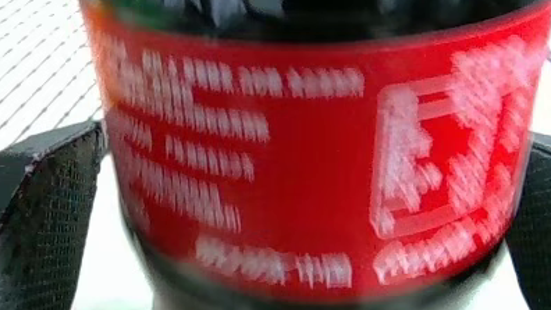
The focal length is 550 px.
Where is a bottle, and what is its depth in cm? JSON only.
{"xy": [258, 120], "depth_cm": 5.4}
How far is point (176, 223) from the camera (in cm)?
6.4
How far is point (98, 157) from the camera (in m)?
0.095
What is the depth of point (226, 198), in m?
0.059
